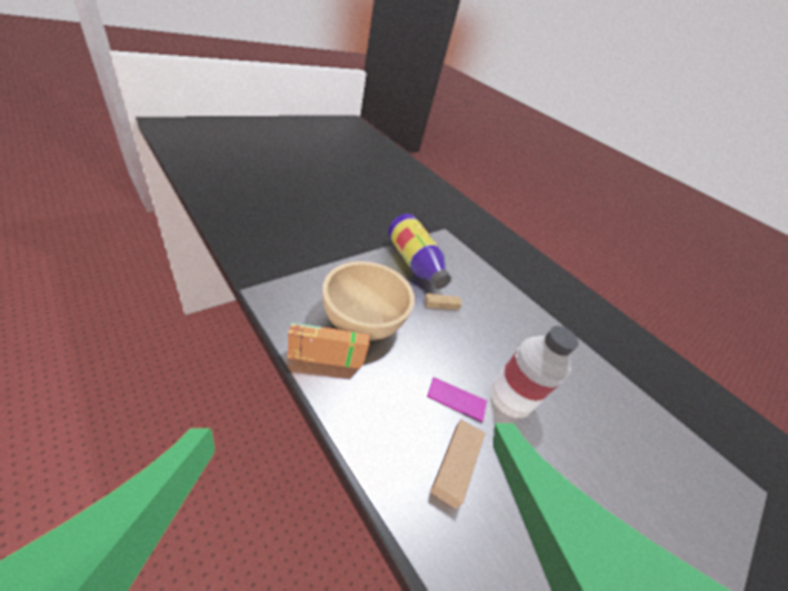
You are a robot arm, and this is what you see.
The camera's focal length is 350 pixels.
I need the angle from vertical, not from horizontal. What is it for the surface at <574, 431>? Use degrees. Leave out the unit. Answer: 90
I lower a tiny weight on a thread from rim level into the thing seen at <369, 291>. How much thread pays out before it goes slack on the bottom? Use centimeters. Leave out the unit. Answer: 5.1
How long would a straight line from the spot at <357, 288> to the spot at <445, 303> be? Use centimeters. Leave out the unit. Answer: 13.2
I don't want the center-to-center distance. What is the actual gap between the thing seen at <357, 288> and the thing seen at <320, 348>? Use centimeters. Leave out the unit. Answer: 0.6
